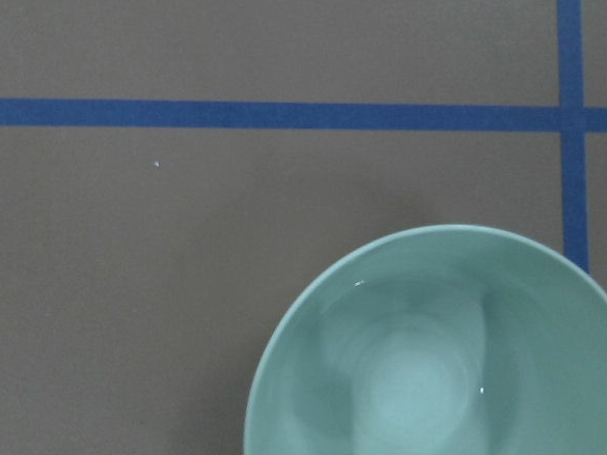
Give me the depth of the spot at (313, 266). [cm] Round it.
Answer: 18 cm
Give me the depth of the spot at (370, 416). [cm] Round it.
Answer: 18 cm
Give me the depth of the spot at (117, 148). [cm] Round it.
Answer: 18 cm
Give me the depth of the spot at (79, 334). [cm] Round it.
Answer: 17 cm
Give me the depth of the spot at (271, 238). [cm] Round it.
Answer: 18 cm
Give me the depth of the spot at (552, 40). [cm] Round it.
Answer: 19 cm
